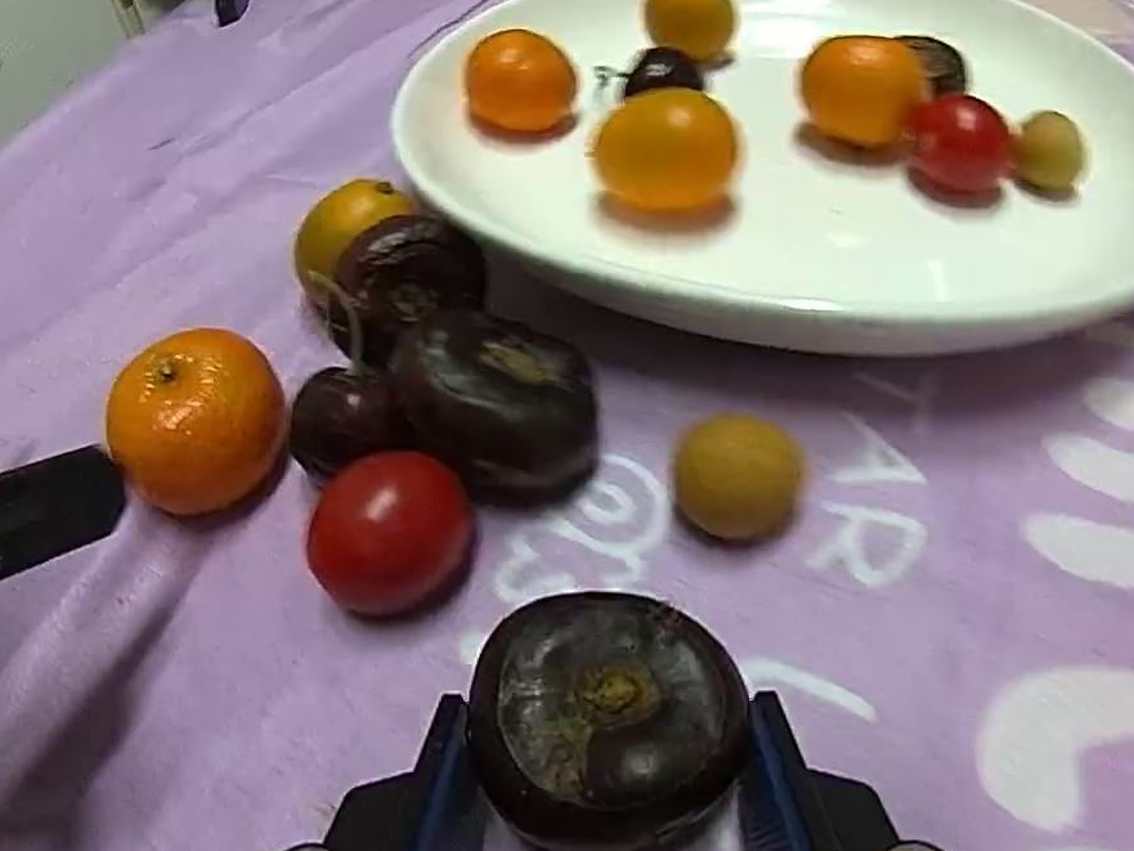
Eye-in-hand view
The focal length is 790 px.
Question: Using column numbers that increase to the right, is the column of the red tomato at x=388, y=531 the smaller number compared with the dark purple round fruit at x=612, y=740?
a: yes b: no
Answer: a

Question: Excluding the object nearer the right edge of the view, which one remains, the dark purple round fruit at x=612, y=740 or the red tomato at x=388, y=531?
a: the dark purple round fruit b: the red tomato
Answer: b

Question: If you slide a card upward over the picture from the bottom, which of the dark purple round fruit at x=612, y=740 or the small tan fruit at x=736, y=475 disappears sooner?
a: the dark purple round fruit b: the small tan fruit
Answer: a

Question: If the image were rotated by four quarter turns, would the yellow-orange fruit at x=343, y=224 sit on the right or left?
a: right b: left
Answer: b

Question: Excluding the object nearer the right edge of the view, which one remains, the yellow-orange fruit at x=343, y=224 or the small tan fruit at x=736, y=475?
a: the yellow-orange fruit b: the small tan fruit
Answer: a

